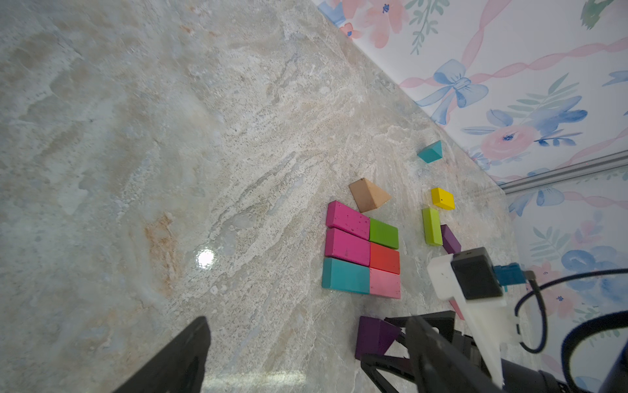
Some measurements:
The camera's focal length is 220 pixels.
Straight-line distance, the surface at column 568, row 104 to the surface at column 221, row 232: 76.4 centimetres.
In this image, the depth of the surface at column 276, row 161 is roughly 24.5 centimetres.
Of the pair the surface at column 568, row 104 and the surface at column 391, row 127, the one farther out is the surface at column 568, row 104.
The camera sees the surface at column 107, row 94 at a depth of 17.0 centimetres.
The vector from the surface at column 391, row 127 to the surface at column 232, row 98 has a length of 29.7 centimetres.
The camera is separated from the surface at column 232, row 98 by 23.3 centimetres.
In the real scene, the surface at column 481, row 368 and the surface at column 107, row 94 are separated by 38.2 centimetres, point to point.
